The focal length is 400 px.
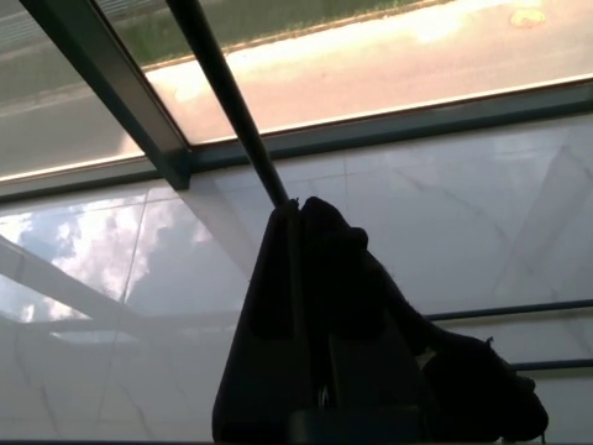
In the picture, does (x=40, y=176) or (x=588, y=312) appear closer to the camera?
(x=588, y=312)

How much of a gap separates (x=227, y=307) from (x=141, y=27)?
87.5 cm

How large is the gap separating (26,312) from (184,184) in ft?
2.49

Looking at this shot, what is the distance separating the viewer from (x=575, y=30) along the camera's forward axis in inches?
48.30

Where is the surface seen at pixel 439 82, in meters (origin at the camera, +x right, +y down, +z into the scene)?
(0.460, -0.458, 1.357)

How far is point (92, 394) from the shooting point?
1228 millimetres

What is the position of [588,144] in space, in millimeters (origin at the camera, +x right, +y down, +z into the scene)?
(902, -244, 1322)

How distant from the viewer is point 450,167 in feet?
4.52

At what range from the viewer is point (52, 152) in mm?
1551

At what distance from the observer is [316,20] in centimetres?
113.4

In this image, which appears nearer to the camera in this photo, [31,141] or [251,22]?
[251,22]

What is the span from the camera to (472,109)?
1409 millimetres

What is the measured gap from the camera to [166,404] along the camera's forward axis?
3.853 ft

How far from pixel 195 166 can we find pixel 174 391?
825 millimetres

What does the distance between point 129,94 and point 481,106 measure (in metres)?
1.15

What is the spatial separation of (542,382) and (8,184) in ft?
6.81

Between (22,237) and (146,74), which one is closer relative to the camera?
(146,74)

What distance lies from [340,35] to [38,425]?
1.52 meters

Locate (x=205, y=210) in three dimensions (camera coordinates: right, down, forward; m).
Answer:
(-0.346, -0.043, 1.489)

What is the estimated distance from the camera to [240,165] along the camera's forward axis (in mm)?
1554

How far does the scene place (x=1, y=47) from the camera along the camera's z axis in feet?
3.70
